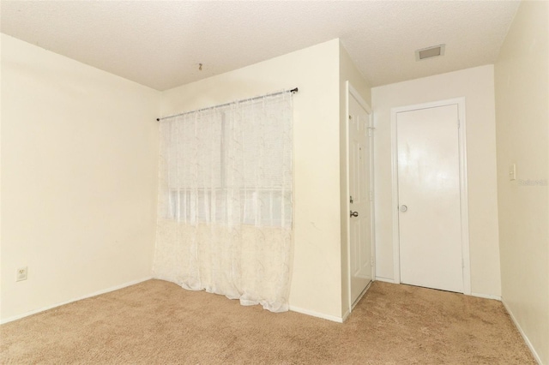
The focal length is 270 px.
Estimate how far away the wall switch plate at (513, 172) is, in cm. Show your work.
Edges: (512, 163), (513, 180)
True size ≈ 14.0 cm
Size in the image = √((513 - 512)² + (180 - 163)²) = 17 px
Distance = focal length · true size / size in the image = 270 · 14.0 / 17 = 222.4 cm
